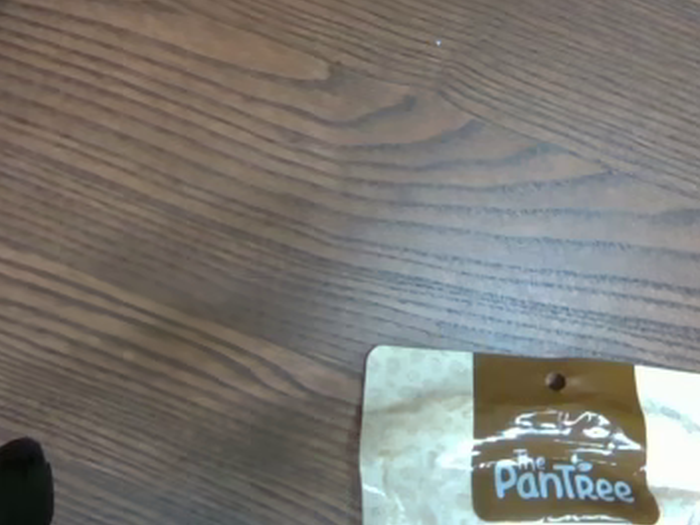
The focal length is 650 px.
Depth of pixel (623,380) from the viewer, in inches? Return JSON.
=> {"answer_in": 10.4}
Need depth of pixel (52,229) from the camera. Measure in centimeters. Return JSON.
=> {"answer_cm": 27.4}
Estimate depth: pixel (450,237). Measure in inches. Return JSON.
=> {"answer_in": 10.9}
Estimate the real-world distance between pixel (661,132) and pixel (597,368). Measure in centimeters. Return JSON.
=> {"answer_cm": 11.0}
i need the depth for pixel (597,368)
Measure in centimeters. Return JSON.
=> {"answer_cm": 26.7}
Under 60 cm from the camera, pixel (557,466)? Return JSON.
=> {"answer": true}
